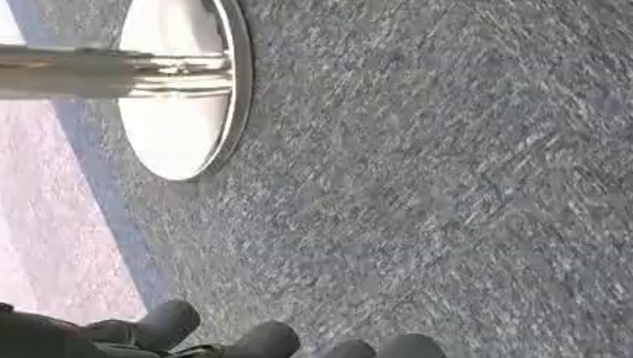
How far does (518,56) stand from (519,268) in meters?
0.215

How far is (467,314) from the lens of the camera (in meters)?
0.722

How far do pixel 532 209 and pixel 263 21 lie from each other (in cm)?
44.5

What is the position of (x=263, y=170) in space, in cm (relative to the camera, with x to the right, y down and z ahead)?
(-7.9, -1.2, 92.1)

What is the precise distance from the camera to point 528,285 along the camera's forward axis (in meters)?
0.669

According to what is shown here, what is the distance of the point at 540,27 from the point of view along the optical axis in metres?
0.631

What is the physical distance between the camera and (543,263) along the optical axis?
0.655 metres

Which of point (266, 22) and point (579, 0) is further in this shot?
point (266, 22)

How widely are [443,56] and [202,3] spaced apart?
423 mm

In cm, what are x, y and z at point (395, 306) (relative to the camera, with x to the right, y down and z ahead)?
(9.5, 15.7, 78.9)

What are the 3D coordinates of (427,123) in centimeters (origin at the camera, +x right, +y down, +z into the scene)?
(12.2, -6.2, 72.8)

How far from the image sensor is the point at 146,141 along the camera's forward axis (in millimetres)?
1073

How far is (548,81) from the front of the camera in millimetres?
631

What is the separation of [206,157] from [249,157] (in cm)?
8.2

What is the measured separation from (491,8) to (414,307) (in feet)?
1.142

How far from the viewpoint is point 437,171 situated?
28.56 inches

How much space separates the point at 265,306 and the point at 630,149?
55.6 cm

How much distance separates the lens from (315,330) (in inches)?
35.03

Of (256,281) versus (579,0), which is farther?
(256,281)

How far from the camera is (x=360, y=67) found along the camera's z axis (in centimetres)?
78.2
